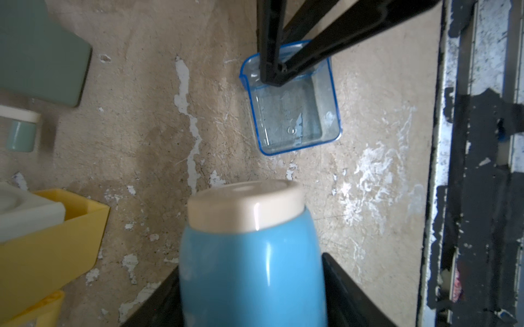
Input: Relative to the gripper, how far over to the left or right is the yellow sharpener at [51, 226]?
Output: 121 mm left
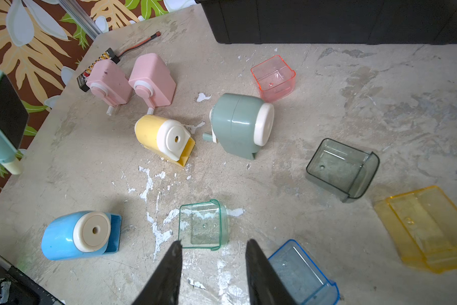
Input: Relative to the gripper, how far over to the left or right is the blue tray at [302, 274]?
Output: 99 mm right
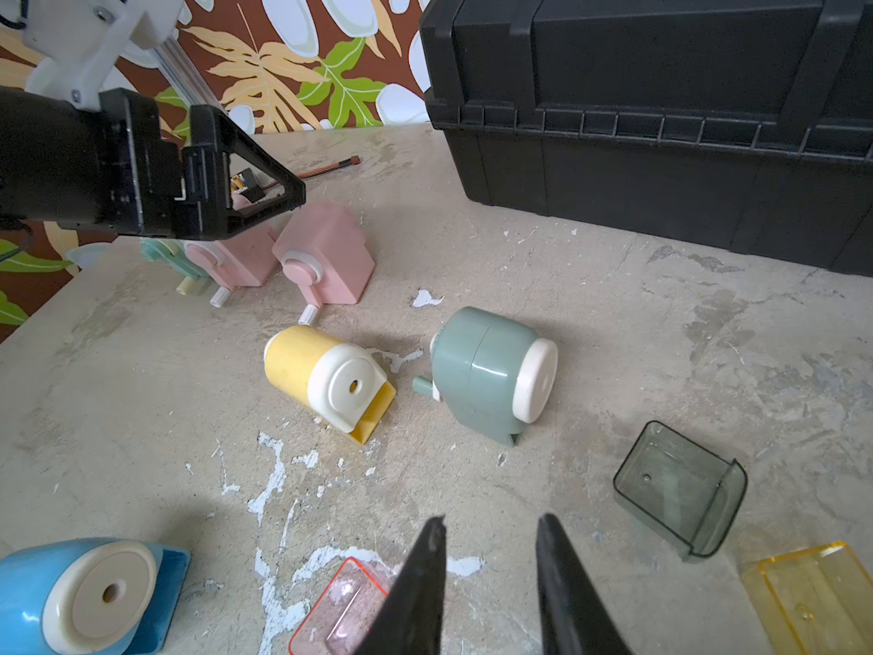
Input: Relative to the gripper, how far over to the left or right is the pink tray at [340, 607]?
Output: 94 mm left
